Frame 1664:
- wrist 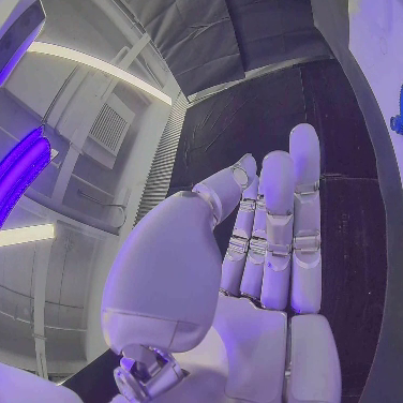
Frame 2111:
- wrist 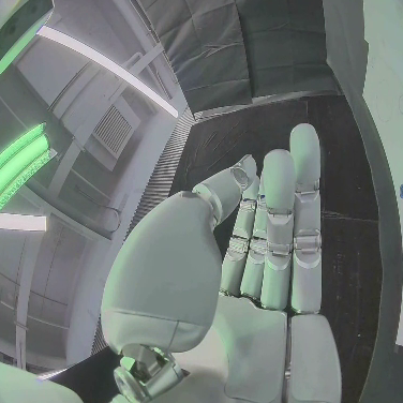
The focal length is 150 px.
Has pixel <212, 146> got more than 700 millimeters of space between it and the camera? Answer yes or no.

Yes.

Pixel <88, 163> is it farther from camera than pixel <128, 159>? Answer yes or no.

No.

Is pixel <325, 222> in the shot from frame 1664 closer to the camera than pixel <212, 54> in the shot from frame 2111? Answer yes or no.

Yes.

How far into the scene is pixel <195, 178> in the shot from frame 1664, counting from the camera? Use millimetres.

Roughly 1100 millimeters.

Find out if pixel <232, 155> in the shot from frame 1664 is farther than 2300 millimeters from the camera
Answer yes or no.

No.

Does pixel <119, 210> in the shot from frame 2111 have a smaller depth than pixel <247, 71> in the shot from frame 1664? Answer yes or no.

No.

